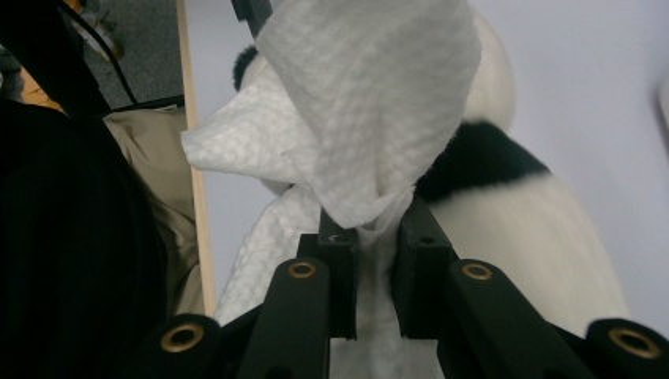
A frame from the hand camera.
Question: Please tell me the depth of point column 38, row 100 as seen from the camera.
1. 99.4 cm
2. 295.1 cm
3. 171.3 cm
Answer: 1

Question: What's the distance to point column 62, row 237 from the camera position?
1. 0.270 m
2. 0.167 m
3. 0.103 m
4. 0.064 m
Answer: 1

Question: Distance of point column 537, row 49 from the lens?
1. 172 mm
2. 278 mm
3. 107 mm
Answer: 2

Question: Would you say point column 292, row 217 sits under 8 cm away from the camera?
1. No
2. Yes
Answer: 1

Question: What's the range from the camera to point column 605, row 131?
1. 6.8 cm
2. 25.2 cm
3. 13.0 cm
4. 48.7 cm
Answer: 2

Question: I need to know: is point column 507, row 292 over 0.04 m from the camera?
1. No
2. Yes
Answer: 2

